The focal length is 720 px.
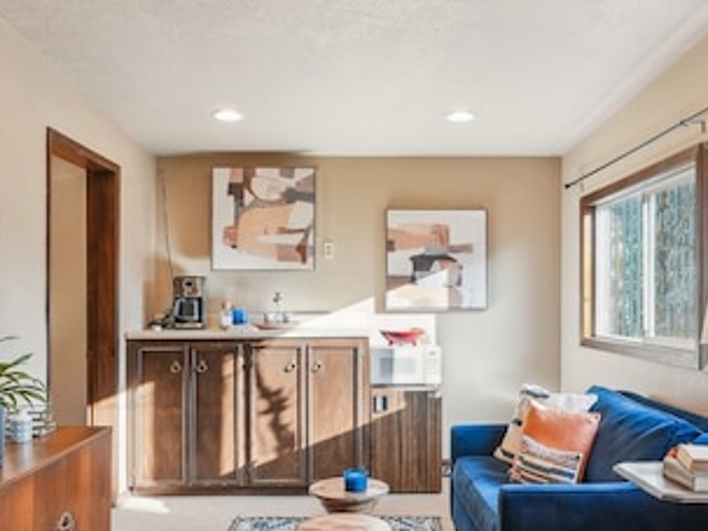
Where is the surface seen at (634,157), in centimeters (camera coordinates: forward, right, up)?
(399, 155, 59)

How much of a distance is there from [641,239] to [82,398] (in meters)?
3.72

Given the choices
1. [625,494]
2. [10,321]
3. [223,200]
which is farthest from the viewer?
[223,200]

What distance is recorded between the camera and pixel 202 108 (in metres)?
4.25

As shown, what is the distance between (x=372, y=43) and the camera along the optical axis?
3214 mm

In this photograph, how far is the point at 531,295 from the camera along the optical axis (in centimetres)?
542

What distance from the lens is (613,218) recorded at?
473 centimetres

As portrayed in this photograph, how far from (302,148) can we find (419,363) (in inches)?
69.7

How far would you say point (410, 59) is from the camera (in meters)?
3.42

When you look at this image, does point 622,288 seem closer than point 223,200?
Yes

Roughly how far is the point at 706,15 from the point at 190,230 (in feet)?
12.3

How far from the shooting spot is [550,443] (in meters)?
3.16

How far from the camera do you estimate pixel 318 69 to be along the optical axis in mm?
3551

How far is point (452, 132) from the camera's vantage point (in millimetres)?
4786

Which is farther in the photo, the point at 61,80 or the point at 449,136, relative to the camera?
the point at 449,136

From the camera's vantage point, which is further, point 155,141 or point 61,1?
point 155,141

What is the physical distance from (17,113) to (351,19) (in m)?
1.49

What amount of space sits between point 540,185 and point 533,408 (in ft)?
8.34

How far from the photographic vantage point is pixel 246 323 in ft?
16.8

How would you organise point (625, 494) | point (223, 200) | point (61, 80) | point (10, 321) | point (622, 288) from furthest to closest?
point (223, 200), point (622, 288), point (61, 80), point (10, 321), point (625, 494)

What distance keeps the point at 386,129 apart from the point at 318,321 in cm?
152

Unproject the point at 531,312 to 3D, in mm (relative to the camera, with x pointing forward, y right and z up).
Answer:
(5411, 1344, -360)

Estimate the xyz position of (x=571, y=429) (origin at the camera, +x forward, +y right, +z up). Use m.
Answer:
(3.15, 0.97, -0.73)
